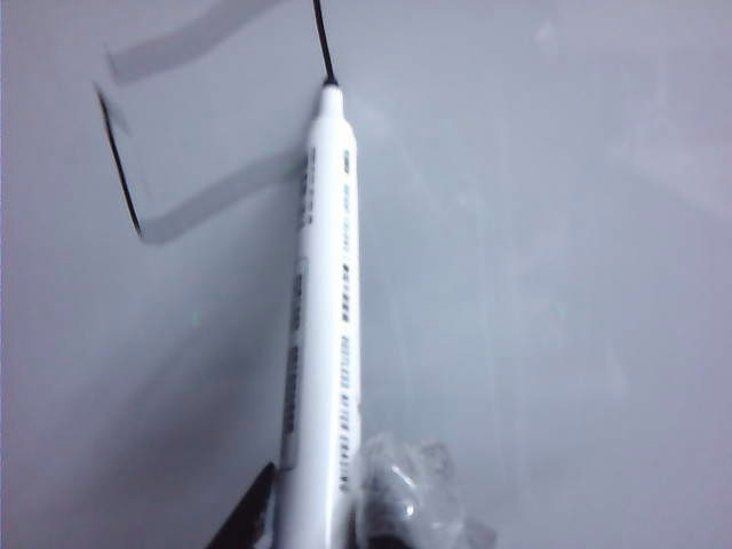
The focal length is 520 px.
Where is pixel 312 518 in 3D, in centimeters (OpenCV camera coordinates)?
(-1.0, 4.0, 8.5)

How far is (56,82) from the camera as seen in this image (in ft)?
0.55

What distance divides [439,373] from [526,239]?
0.06 meters

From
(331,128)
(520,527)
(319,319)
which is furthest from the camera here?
(520,527)

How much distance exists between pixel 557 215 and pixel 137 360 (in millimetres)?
160

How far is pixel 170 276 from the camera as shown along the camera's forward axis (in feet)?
0.61

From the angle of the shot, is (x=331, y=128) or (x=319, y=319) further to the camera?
(x=331, y=128)

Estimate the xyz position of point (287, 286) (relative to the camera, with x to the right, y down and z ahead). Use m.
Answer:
(-0.030, 0.005, 0.184)

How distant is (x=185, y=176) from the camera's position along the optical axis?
0.17m

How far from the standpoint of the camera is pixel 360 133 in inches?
6.40

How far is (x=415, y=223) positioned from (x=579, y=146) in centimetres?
5.4

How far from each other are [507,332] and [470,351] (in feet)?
0.05

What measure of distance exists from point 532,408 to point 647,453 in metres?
0.04

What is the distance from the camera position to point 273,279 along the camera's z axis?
18.3cm

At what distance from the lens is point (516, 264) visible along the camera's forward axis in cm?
17.0

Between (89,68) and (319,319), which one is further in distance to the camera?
(89,68)

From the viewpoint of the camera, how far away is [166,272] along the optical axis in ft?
0.61

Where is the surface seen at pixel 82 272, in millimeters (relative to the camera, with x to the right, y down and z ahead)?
(-105, 0, 190)

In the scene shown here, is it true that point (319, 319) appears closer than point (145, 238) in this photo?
Yes

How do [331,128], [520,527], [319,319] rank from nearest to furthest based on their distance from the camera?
1. [319,319]
2. [331,128]
3. [520,527]

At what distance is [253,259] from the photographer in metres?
0.18

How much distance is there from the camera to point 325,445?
92 millimetres
